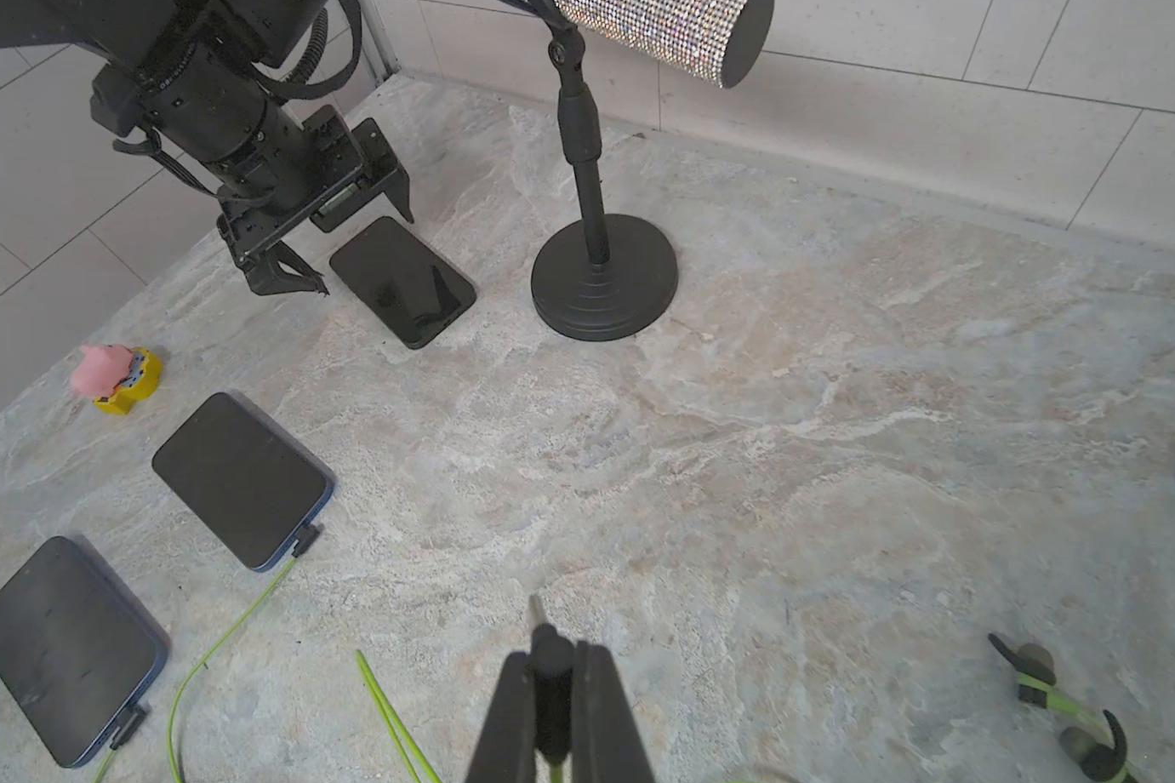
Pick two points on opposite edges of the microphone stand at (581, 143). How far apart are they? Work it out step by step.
Physical size ≈ 20.8 cm
Edges: (558, 8), (615, 339)
Apparent size = sqrt((615 - 558)^2 + (339 - 8)^2) = 336 px
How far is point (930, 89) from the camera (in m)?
0.390
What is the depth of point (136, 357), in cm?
50.0
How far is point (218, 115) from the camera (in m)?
0.322
